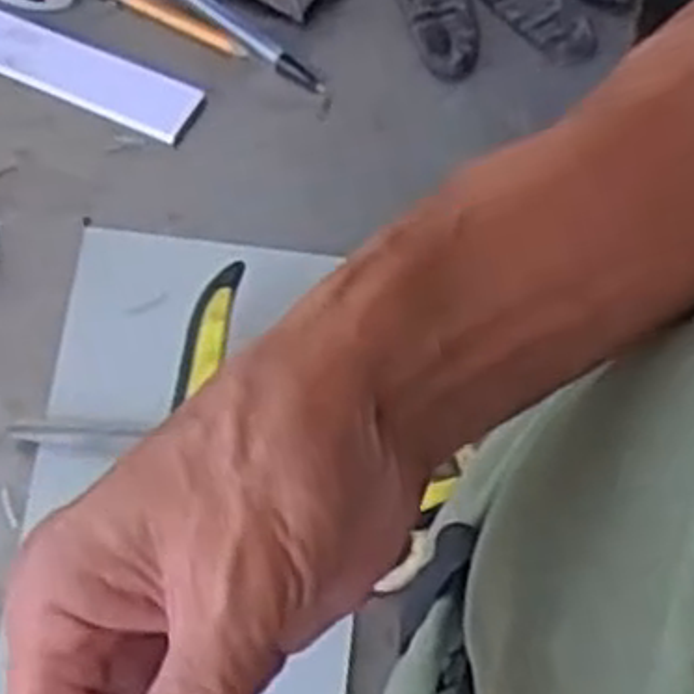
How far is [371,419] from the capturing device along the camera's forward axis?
299 millimetres

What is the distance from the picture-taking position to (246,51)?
2.109 ft

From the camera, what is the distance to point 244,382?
0.29 m

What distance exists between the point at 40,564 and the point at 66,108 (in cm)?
38.1

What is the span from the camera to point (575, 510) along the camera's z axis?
327 millimetres

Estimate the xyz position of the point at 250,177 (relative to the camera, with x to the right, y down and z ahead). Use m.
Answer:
(-0.045, -0.077, 0.619)

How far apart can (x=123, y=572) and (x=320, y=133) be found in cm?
38.5

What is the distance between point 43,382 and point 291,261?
122 millimetres

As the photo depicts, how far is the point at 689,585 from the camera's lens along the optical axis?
0.28 meters

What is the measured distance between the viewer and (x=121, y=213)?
0.61m

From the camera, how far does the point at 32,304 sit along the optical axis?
0.58 metres

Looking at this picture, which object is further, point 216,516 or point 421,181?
point 421,181

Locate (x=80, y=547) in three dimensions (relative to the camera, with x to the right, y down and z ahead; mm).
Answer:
(-57, 43, 279)

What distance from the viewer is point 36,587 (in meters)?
0.28

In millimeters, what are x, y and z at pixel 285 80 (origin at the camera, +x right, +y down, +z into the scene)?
(-30, -125, 641)

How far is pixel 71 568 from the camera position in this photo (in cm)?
27.9

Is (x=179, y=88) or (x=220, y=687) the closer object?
(x=220, y=687)

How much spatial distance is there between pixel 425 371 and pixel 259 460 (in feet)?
0.17

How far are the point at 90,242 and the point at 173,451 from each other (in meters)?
0.33
